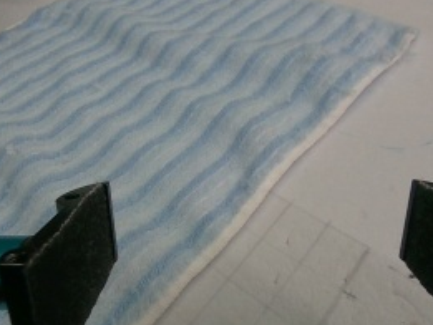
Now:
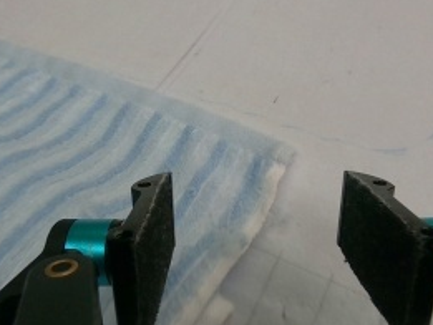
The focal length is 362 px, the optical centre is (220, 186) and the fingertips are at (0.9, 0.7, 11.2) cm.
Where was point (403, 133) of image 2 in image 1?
[404, 138]
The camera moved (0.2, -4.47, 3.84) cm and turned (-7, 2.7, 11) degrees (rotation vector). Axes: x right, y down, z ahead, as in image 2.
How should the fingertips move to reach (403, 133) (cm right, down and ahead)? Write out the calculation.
In image 1: (404, 138)
Lens distortion: small
With the camera's turn undone = (404, 138) rotated by (7, -2.7, -11) degrees = (371, 61)
Disparity in y = 61 − 133 = -72 px
Pixels from centre = 61 − 186 = -125 px
Depth = (focal length × move down − pixels from centre × move ahead) ÷ disparity = (362 × (-4.47) − (-125) × 3.84) ÷ (-72) = (-1618.14 − (-480)) ÷ (-72) = -1138.14 ÷ (-72) = 15.8 cm
Right of the camera = (x − centre x) × depth ÷ focal length = (403 − 220) × 15.8 ÷ 362 = 8.0 cm
Down from the camera = (y − centre y) × depth ÷ focal length = (133 − 186) × 15.8 ÷ 362 = -2.3 cm
From the fingertips = (right, down, depth) − fingertips = (8.0, -2.3, 15.8) − (0.9, 0.7, 11.2) = (7.1, -3.0, 4.6) cm
Between the fingers? no
